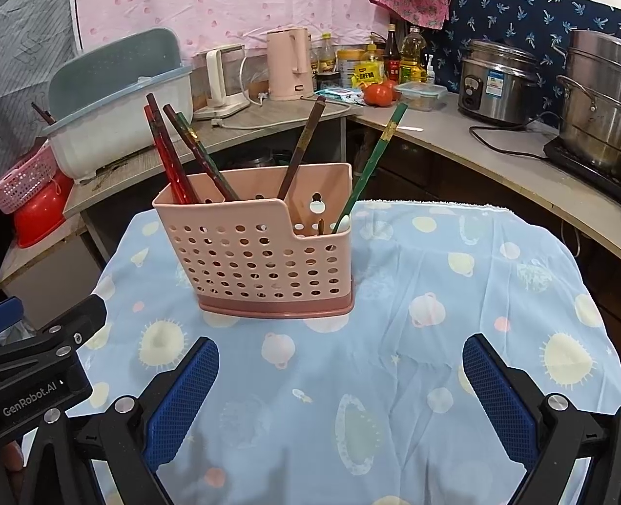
Now find how far the spot at <193, 135> is from the spot at <421, 311>. (in mm) -> 303mm
Next: depth of the spot at <114, 168> minus depth of the spot at <421, 311>. (in mm) -> 305mm
i need the depth for the spot at <193, 135>
(in mm) -> 271mm
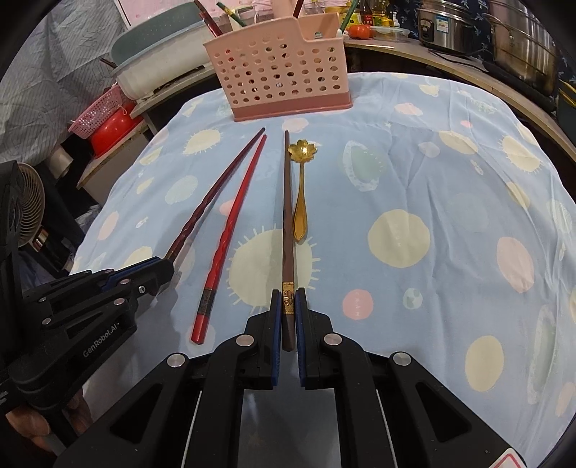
Now find how far the spot at <212, 161> is from the spot at <389, 232>. (in mm) -> 218mm
Next: depth of the spot at <389, 232> minus depth of the spot at <442, 294>. (in mm) -> 35mm
i need the depth for the spot at <340, 67>
(in mm) -> 218mm
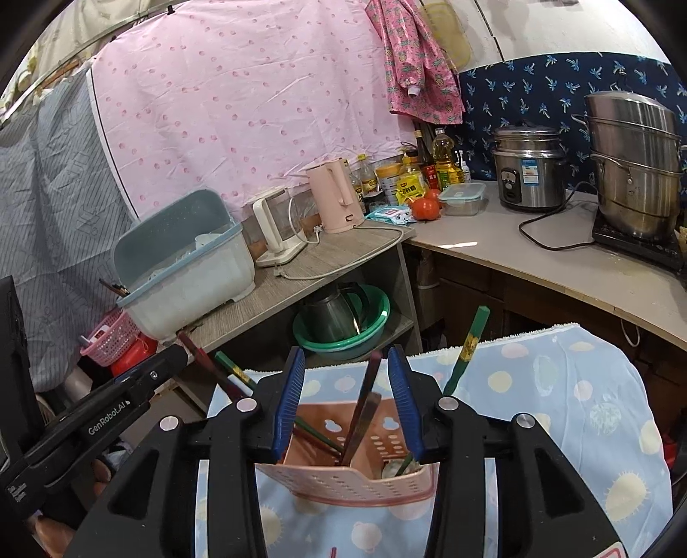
Now find how far the spot at <516, 94> is from the spot at <250, 451>. (in mm) -> 1157mm
i need the depth for the spot at <516, 94>
(in mm) -> 626mm
